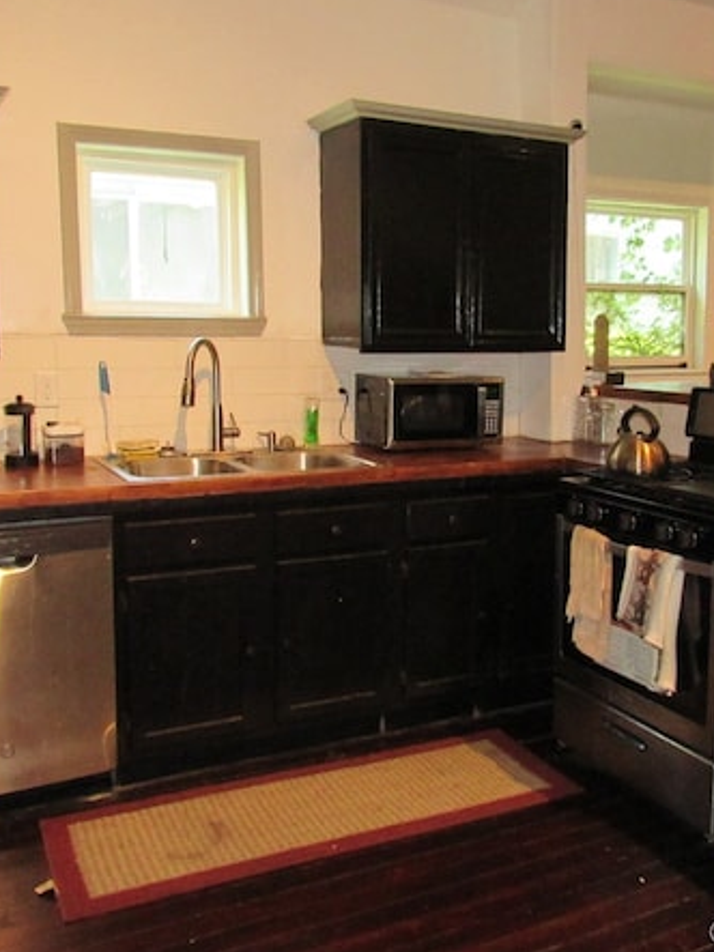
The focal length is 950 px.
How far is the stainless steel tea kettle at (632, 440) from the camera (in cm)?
309.6
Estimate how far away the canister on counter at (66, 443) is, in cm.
326.6
